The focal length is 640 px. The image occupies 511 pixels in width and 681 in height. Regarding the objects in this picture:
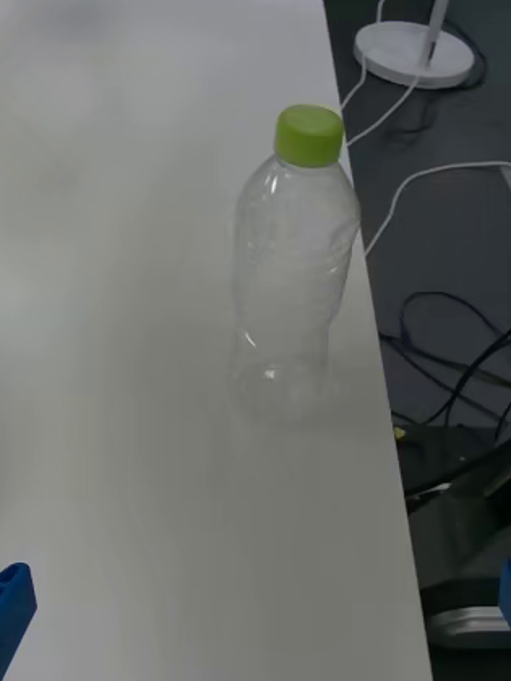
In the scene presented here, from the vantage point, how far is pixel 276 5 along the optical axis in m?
0.894

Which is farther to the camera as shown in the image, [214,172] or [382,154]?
[382,154]

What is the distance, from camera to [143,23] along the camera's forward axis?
82.8 centimetres

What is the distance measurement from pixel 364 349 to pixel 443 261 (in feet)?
4.318

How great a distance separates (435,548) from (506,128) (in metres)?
1.854

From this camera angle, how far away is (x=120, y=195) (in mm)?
592

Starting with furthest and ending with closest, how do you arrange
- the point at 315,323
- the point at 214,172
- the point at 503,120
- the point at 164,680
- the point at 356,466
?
the point at 503,120
the point at 214,172
the point at 356,466
the point at 315,323
the point at 164,680

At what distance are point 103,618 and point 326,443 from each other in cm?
17.8

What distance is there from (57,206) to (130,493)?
0.973 ft

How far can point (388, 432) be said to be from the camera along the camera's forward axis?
0.434 meters

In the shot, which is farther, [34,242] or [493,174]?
[493,174]

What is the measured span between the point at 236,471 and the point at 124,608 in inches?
4.27

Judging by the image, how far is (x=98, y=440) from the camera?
0.414 m

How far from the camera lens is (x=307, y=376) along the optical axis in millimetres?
421

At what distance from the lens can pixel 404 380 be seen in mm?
1426

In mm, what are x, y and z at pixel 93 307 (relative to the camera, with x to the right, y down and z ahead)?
(-123, -24, 494)

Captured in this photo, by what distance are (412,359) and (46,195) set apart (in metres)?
1.056

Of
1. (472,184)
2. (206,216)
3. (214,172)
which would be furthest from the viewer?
(472,184)

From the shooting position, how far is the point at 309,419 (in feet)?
1.432

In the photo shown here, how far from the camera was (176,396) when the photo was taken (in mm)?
442

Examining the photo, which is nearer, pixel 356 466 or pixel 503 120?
pixel 356 466

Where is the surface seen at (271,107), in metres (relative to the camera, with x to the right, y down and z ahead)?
(0.018, -0.251, 0.717)

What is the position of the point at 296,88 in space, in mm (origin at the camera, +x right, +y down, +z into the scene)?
(47, -284, 749)
